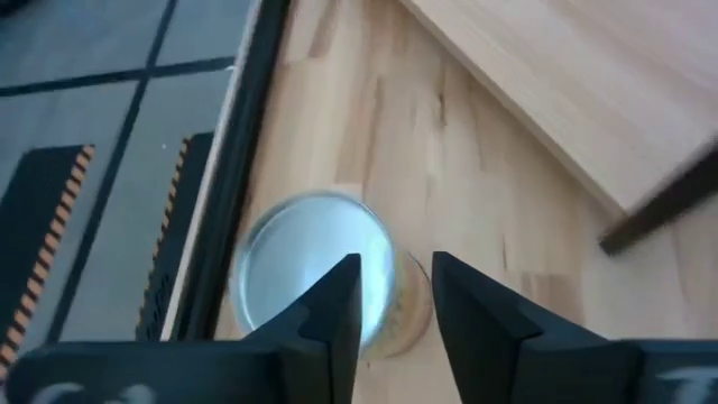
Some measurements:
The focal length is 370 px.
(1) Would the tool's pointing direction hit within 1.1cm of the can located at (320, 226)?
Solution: no
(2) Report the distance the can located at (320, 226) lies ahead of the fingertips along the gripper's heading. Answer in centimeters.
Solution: about 3.7cm
